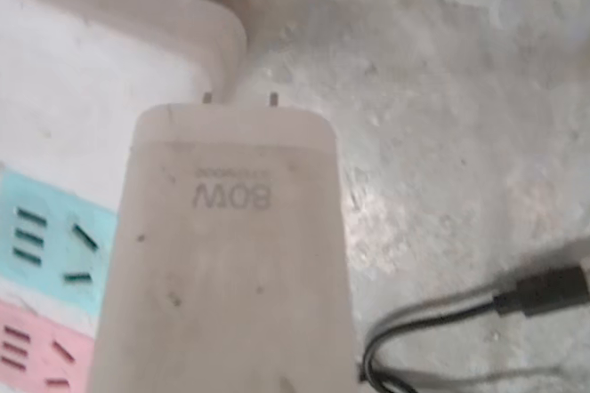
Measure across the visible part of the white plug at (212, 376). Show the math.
Real size ≈ 3.3 cm
Edges: (88, 376), (357, 376)
Apparent size = 357 - 88 = 269 px
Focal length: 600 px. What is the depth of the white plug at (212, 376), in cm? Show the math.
Distance = focal length × real size / apparent size = 600 × 3.3 / 269 = 7.4 cm
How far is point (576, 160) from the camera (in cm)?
14.9
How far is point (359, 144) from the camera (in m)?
0.159
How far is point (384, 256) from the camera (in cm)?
17.4
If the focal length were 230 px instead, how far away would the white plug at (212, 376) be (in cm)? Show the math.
Distance = focal length × real size / apparent size = 230 × 3.3 / 269 = 2.8 cm
